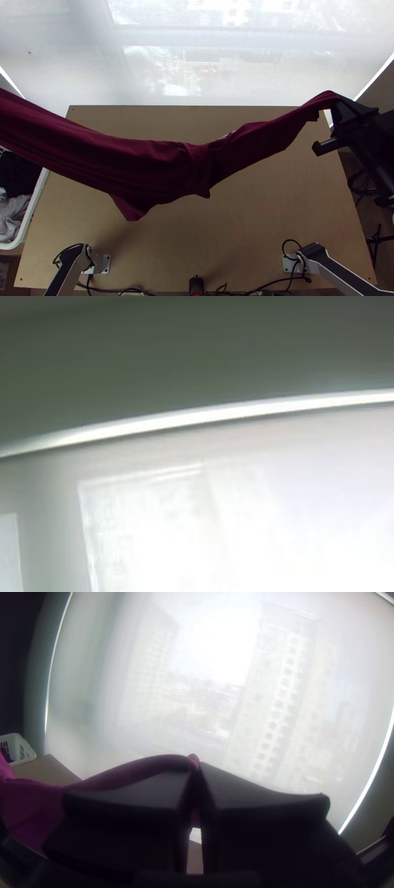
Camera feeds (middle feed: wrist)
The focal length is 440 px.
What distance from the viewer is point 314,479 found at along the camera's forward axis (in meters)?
0.968

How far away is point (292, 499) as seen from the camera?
93.7 centimetres

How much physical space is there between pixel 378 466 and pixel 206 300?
2.053 feet

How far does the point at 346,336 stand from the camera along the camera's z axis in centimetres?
116.5

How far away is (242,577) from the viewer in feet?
2.750

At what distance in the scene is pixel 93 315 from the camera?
1.118 m

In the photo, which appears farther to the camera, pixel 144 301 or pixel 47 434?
pixel 144 301

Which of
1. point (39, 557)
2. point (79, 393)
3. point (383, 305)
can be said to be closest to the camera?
point (39, 557)

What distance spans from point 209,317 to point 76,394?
0.419m

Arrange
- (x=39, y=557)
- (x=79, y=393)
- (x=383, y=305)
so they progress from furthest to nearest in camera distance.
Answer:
1. (x=383, y=305)
2. (x=79, y=393)
3. (x=39, y=557)

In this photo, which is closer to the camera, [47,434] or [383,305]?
[47,434]

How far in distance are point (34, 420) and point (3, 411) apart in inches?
3.46

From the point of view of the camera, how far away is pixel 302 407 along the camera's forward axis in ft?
3.424

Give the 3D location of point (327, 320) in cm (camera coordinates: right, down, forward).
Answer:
(38.8, -36.0, 118.8)

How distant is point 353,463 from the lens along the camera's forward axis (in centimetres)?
100.3

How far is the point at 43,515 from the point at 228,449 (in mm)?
431

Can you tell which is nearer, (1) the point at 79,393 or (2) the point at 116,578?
(2) the point at 116,578

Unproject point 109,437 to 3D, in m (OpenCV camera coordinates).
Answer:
(-0.193, -0.015, 0.960)

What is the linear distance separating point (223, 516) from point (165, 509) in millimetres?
122

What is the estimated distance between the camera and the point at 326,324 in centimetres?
118.0

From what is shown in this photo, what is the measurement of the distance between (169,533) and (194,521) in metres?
0.059

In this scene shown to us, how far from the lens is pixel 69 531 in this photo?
844 mm

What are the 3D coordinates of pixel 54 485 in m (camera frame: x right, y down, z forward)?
(-0.302, 0.086, 0.889)
